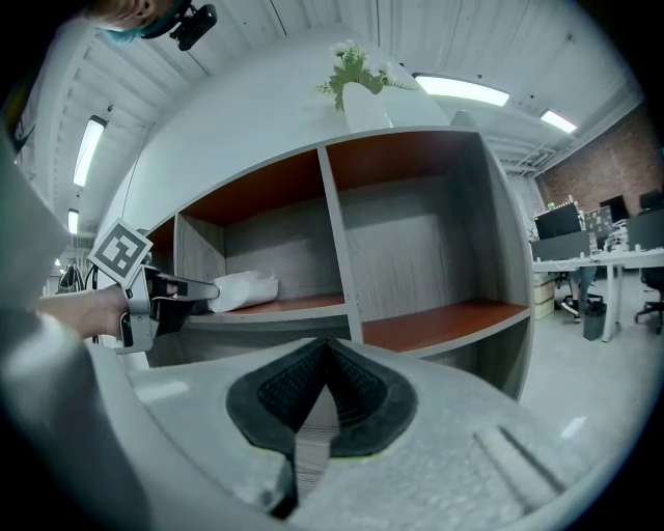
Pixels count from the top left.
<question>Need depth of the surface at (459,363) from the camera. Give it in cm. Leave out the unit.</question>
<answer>24.0</answer>
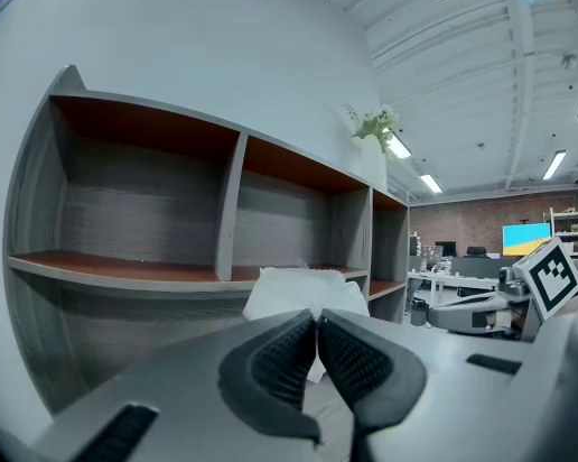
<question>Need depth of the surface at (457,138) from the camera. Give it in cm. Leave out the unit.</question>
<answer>168.2</answer>
